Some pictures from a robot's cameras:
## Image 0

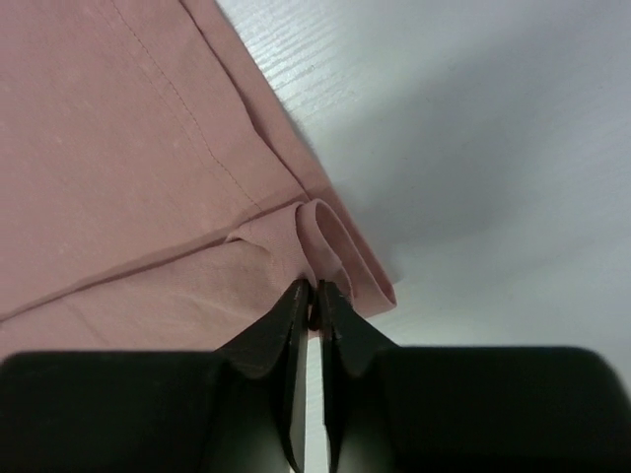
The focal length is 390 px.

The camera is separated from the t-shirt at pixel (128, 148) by 154 mm.
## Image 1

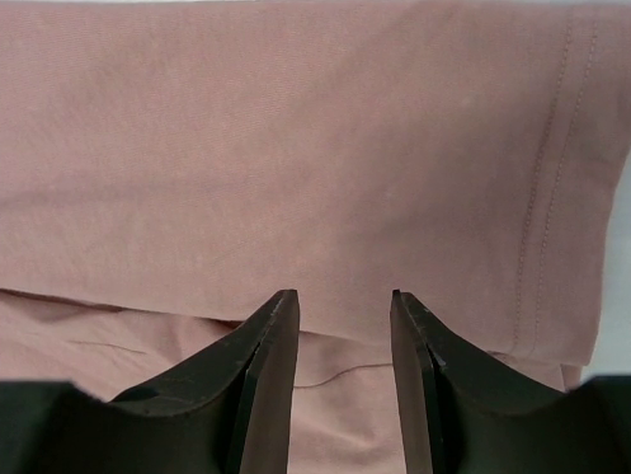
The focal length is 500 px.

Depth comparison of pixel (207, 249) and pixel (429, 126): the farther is pixel (207, 249).
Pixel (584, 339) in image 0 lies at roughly 173 mm from the camera.
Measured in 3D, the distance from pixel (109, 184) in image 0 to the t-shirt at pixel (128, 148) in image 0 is 19 mm.
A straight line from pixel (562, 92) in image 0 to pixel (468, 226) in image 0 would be 57 mm long.
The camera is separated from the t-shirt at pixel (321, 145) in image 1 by 175 mm.
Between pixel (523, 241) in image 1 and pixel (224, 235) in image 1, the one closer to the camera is pixel (523, 241) in image 1.
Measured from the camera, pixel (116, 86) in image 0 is 144 mm away.
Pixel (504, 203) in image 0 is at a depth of 150 mm.
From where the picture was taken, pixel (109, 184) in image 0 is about 161 mm away.
